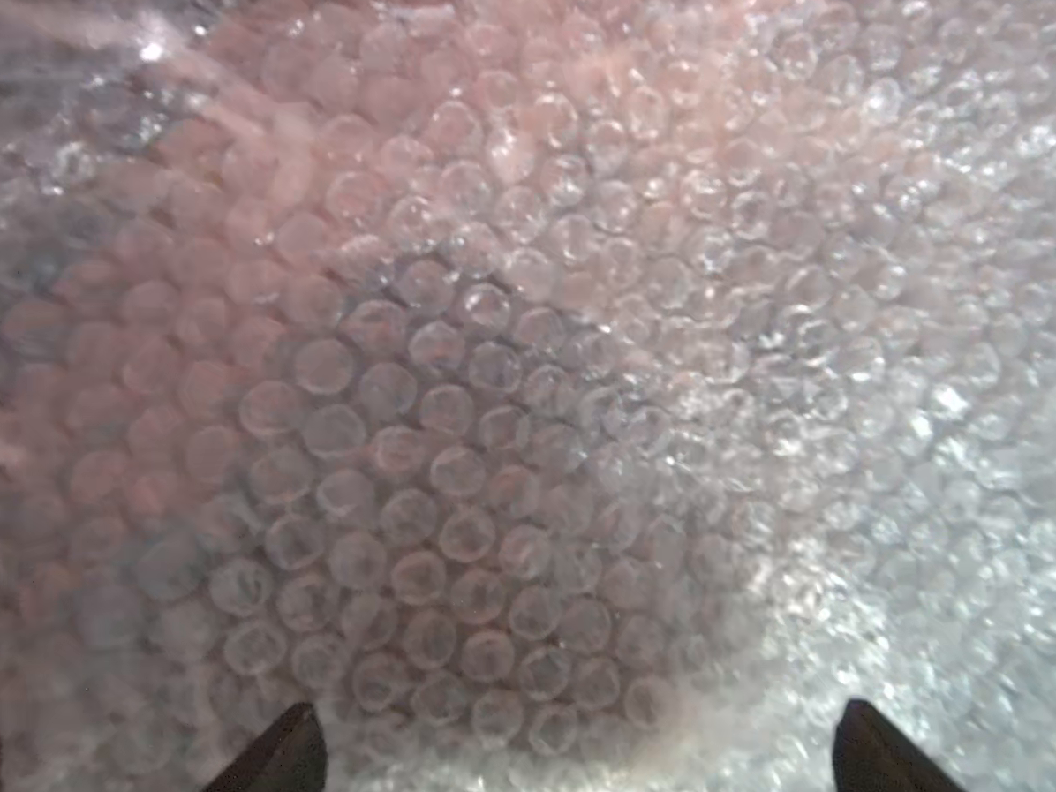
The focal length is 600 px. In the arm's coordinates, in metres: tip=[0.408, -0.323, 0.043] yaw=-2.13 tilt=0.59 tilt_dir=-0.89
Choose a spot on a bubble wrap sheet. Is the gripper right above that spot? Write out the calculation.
Bubble wrap sheet: at (593, 373)
Where the gripper would land: (555, 686)
Error right in the image ≈ 0.007 m
Error up in the image ≈ 0.056 m
Image right, in the arm's axes = (cos(yaw), sin(yaw)) = (cos(-2.13), sin(-2.13)) = (-0.531, -0.848)
Image up, in the arm's axes = (-sin(yaw), cos(yaw)) = (0.848, -0.531)
Move = error right × image right + error up × image up = 0.007 × (-0.531, -0.848) + 0.056 × (0.848, -0.531) = (0.044, -0.036) m
Goal = tip + move = (0.408, -0.323) + (0.044, -0.036) = (0.452, -0.359) m
Distance to move = √(0.044² + (-0.036)²) = 0.057 m
Lined up (within 0.02 m)? 0.057 ≥ 0.02, so no
